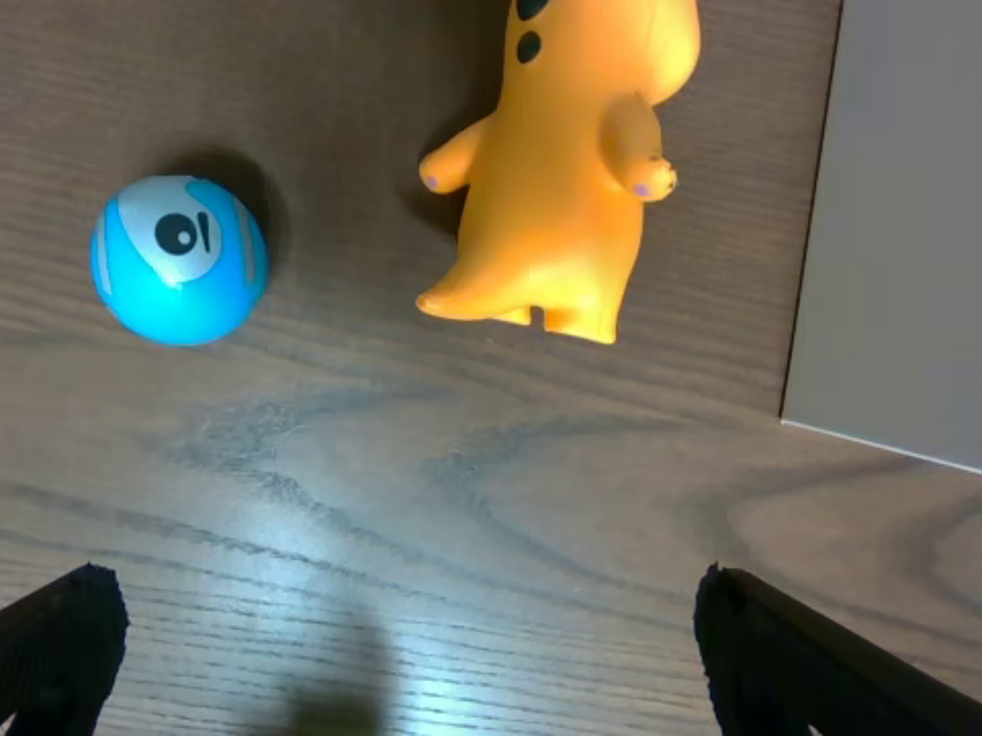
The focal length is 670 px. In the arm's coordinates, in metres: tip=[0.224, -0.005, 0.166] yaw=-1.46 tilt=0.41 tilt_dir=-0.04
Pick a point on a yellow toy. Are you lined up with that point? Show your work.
Yellow toy: at (559, 162)
Spot straight below the gripper: (372, 427)
Error right in the picture ≈ 0.057 m
Error up in the picture ≈ 0.093 m
Picture right, in the arm's axes = (cos(yaw), sin(yaw)) = (cos(-1.46), sin(-1.46)) = (0.111, -0.994)
Picture up, in the arm's axes = (-sin(yaw), cos(yaw)) = (0.994, 0.111)
Move = error right * picture right + error up * picture up = 0.057 * (0.111, -0.994) + 0.093 * (0.994, 0.111) = (0.099, -0.046) m
Target = tip + move = (0.224, -0.005) + (0.099, -0.046) = (0.323, -0.051) m
Distance to move = sqrt(0.099^2 + (-0.046)^2) = 0.109 m
Lined up (within 0.02 m)? 0.109 >= 0.02, so no
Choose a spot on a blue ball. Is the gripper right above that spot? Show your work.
Blue ball: at (179, 248)
Spot straight below the gripper: (372, 427)
Error right in the picture ≈ -0.062 m
Error up in the picture ≈ 0.064 m
Picture right, in the arm's axes = (cos(yaw), sin(yaw)) = (cos(-1.46), sin(-1.46)) = (0.111, -0.994)
Picture up, in the arm's axes = (-sin(yaw), cos(yaw)) = (0.994, 0.111)
Move = error right * picture right + error up * picture up = -0.062 * (0.111, -0.994) + 0.064 * (0.994, 0.111) = (0.057, 0.069) m
Target = tip + move = (0.224, -0.005) + (0.057, 0.069) = (0.281, 0.064) m
Distance to move = sqrt(0.057^2 + 0.069^2) = 0.089 m
Lined up (within 0.02 m)? 0.089 >= 0.02, so no
